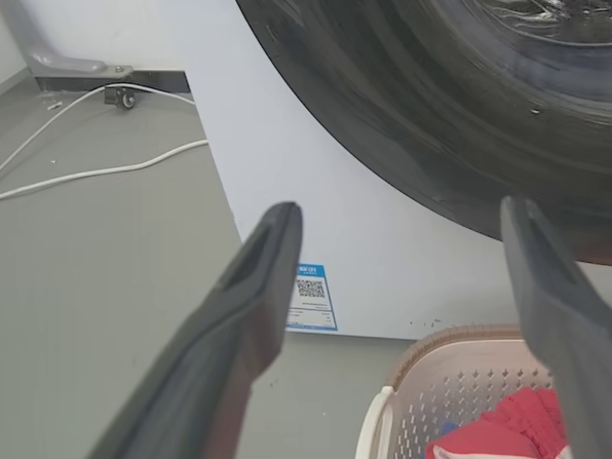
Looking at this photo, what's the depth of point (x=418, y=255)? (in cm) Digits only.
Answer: 44.5
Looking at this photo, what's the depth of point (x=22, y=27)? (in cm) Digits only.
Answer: 110.5
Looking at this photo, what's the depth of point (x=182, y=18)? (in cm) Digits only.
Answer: 34.7
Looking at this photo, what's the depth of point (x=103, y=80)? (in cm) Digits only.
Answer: 113.4
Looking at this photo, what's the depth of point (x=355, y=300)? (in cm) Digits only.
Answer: 51.6
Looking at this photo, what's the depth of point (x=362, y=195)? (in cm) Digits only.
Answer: 41.4
